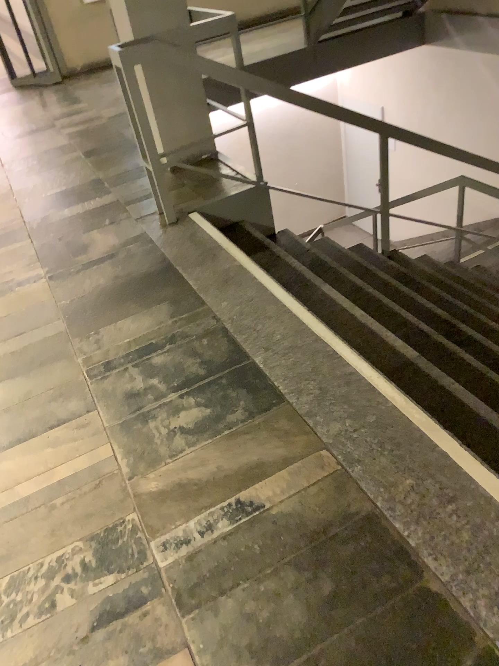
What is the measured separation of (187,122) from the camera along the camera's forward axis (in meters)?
3.61

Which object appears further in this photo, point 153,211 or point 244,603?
point 153,211

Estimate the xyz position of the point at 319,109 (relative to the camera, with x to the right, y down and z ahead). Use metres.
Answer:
(0.41, -1.25, 3.18)

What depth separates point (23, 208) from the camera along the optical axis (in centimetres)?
374

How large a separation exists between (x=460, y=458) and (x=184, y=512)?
0.80 meters

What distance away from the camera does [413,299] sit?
2998mm

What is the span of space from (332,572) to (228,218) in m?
2.38

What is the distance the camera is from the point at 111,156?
4328mm

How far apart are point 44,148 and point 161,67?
244 cm

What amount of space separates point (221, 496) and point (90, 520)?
0.39 m

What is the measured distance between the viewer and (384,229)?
12.4 ft

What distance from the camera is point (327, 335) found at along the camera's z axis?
2.10m

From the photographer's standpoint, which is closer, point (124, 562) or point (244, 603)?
point (244, 603)

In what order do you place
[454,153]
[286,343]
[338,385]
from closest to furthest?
[338,385] < [286,343] < [454,153]

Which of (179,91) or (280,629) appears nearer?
(280,629)

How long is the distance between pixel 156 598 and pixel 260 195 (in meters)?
2.64

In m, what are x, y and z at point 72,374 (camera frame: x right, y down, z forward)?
(-0.69, 0.19, 2.17)

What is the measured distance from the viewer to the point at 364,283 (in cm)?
298

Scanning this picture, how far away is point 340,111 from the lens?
131 inches

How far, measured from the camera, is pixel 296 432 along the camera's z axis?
1.74 meters

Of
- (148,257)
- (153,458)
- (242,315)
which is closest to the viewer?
(153,458)

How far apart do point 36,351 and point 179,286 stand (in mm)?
689

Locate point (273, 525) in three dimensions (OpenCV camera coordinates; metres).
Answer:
(0.07, 0.54, 1.49)
